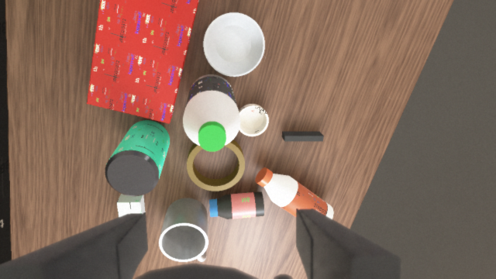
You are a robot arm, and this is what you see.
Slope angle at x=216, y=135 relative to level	0 degrees
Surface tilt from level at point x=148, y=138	90 degrees
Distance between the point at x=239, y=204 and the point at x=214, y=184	5 cm
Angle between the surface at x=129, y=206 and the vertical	88 degrees
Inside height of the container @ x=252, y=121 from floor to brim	2 cm
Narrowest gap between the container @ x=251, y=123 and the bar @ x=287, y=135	3 cm
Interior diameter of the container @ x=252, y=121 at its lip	4 cm
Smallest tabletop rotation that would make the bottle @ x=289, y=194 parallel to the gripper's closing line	41 degrees
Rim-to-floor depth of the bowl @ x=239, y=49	2 cm
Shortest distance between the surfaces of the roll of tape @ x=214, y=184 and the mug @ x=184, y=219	4 cm
